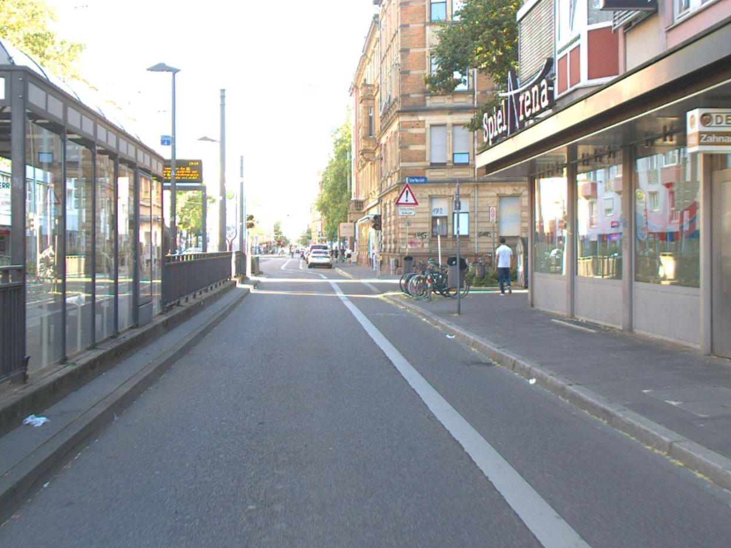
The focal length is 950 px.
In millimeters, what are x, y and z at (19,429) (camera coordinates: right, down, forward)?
(-2616, 1122, 7177)

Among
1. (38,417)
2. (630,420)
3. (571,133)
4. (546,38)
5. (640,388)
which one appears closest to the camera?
(38,417)

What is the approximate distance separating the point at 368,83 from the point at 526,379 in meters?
64.3

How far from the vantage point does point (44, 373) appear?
8.79 meters

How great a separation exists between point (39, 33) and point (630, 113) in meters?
36.3

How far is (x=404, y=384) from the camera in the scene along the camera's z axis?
449 inches

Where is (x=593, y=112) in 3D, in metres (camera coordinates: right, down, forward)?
(3.36, -2.27, 14.14)

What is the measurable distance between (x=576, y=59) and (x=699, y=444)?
35.6 ft

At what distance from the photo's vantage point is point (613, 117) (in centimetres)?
1372

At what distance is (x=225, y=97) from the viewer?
106 feet

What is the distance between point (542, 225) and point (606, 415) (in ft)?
42.2

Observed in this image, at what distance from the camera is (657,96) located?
12.0m

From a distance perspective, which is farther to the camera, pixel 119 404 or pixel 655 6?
pixel 655 6

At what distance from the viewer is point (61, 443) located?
22.6ft

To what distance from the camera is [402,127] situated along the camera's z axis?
5142 cm

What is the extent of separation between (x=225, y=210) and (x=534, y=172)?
1806cm

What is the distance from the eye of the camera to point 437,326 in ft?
66.1

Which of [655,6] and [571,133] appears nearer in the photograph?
[655,6]

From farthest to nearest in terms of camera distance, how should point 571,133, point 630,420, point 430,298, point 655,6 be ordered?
point 430,298
point 571,133
point 655,6
point 630,420

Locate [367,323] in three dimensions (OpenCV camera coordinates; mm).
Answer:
(46, 1011, 20724)

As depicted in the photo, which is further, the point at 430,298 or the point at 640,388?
the point at 430,298

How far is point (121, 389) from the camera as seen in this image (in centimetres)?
946

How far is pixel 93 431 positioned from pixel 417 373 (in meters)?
5.60
